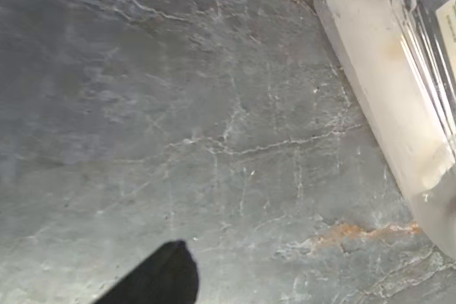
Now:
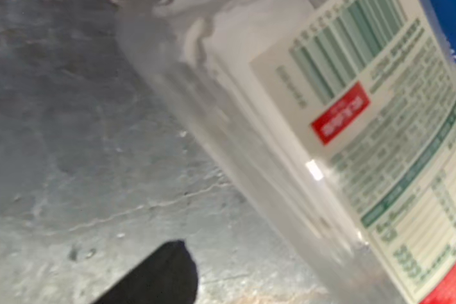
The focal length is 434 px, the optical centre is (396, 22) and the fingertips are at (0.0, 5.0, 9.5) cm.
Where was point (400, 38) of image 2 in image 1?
out of view
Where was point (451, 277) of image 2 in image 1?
out of view
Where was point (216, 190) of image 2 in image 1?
[331, 136]
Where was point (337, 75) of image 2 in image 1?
out of view
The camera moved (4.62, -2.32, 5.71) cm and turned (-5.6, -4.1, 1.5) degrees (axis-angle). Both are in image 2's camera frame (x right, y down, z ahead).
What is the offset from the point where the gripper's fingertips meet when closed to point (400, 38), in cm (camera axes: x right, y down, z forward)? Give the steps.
Same point in image 1: out of view, so can't triangulate
Estimated depth ≈ 9.4 cm
Right of the camera = (x - centre x) · depth / focal length = (400 - 396) · 9.4 / 434 = 0.1 cm
Down from the camera = (y - centre y) · depth / focal length = (38 - 22) · 9.4 / 434 = 0.3 cm
From the fingertips = (right, down, depth) - fingertips = (0.1, 0.3, 9.4) - (0.0, 5.0, 9.5) = (0.1, -4.7, -0.1) cm
Is that point where the fingertips would close? no
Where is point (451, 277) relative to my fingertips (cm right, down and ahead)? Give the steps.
Same point in image 1: out of view, so can't triangulate
Estimated depth ≈ 11.7 cm
Right of the camera ≈ 1.5 cm
Down from the camera ≈ 6.5 cm
From the fingertips = (right, down, depth) - fingertips = (1.5, 6.5, 11.7) - (0.0, 5.0, 9.5) = (1.5, 1.5, 2.2) cm
Is that point where the fingertips would close? no
